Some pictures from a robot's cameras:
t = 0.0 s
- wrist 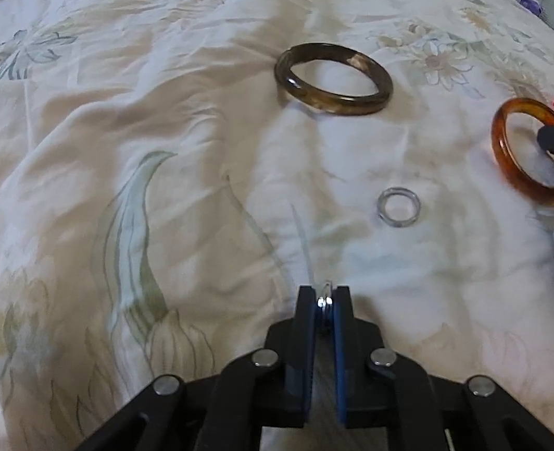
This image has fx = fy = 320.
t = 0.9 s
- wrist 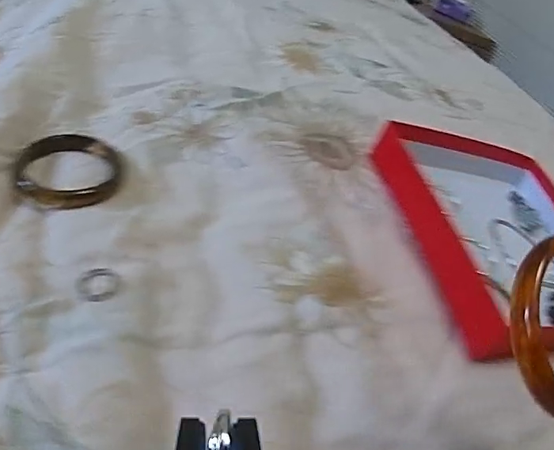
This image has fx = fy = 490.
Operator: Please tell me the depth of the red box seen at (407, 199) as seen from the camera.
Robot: approximately 36.5 cm
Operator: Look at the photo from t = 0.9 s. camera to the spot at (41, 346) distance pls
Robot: approximately 21.4 cm
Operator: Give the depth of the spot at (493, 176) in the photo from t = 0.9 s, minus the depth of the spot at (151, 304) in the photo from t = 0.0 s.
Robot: 36.8 cm
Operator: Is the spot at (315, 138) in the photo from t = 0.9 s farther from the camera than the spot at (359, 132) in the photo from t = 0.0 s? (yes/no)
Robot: yes
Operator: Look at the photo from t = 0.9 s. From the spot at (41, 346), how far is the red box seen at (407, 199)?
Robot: approximately 27.5 cm
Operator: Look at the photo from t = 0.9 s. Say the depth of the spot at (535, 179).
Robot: approximately 47.2 cm
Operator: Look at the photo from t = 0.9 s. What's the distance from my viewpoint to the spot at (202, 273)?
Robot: approximately 27.9 cm
